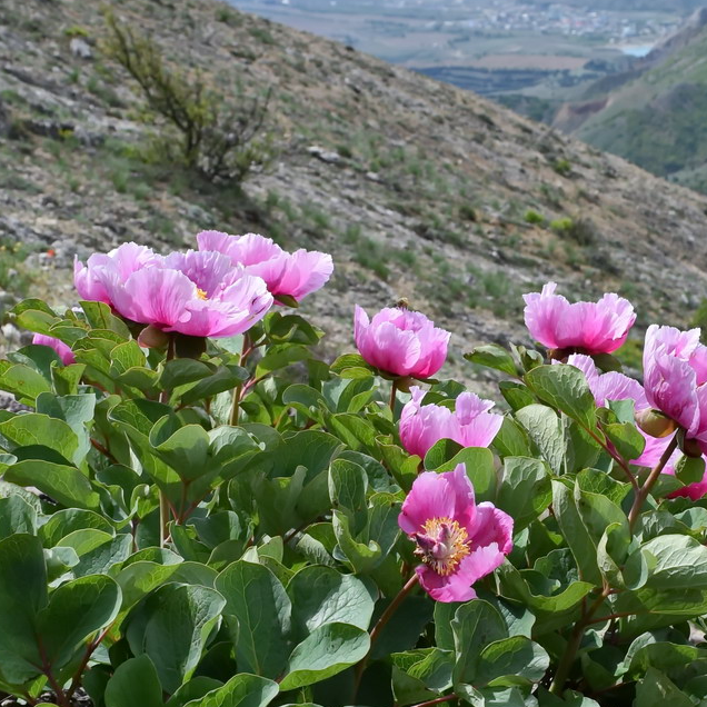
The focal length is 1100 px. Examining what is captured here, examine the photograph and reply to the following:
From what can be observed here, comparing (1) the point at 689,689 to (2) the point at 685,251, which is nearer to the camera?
(1) the point at 689,689

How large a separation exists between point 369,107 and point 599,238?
645 cm

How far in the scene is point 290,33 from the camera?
28.4m

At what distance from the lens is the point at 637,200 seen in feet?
82.1

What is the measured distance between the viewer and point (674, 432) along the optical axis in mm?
1709

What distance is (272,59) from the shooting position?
984 inches

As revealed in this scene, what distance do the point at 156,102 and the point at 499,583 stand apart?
13317mm

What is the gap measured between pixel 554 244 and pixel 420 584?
1744 centimetres

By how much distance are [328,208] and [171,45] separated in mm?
9347

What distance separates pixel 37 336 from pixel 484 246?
48.8 feet

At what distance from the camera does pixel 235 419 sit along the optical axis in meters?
2.10

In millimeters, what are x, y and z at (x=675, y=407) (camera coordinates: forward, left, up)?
(1662, -499, -83)

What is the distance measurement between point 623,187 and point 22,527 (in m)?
25.2

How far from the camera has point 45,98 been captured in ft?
49.8

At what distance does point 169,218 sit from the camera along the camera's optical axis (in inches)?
463

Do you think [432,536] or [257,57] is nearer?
[432,536]

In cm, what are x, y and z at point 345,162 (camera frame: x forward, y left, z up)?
(1886, 10, 318)

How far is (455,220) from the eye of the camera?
1797 centimetres

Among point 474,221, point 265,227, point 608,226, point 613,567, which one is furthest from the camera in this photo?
point 608,226

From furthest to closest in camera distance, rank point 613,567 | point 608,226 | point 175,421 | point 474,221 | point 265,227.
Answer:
1. point 608,226
2. point 474,221
3. point 265,227
4. point 175,421
5. point 613,567

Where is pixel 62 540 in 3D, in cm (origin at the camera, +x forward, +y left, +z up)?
(173, 44, -29)

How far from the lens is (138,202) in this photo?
12.0 metres
